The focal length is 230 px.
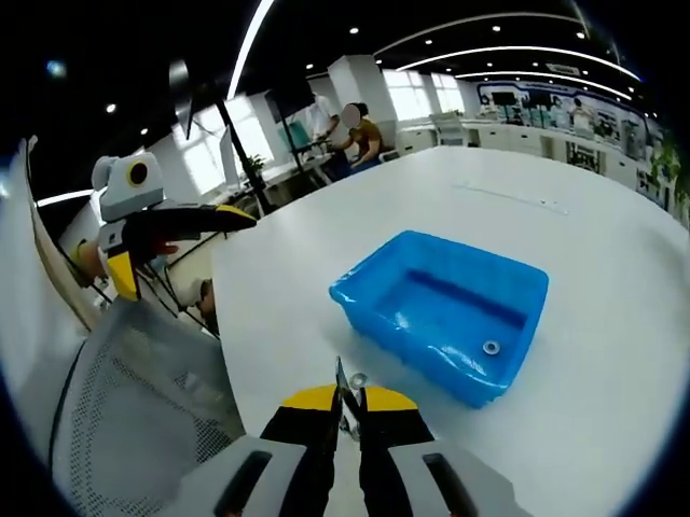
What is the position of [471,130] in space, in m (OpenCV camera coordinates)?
(1.511, -1.767, 2.070)

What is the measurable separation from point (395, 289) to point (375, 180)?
52.3 cm

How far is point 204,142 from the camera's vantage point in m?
2.795

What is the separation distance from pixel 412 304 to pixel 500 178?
49.2cm

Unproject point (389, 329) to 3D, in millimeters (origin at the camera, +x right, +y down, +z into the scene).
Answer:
(30, 39, 159)

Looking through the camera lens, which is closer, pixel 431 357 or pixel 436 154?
pixel 431 357

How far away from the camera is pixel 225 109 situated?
2.028 ft

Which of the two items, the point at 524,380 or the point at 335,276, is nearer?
the point at 524,380

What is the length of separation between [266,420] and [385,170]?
2.645 feet

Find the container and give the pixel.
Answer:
[442, 302]

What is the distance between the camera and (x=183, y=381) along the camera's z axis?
0.178 m

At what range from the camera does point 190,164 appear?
2.826m

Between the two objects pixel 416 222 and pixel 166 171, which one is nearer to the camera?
pixel 416 222

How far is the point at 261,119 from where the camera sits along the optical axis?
3.162 metres

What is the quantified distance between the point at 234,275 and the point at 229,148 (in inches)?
22.56

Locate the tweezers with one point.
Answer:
(342, 388)

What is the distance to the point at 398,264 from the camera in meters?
0.254

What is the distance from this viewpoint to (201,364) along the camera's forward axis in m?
0.215

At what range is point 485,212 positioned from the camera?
0.342 meters
